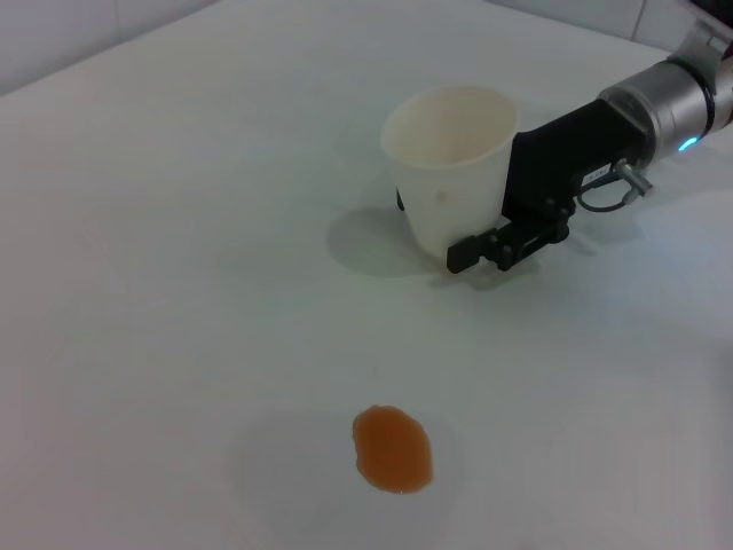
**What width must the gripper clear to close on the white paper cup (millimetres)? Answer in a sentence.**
The estimated width of the white paper cup is 64 millimeters.

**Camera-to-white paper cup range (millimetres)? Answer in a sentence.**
The z-distance from the camera to the white paper cup is 398 millimeters.

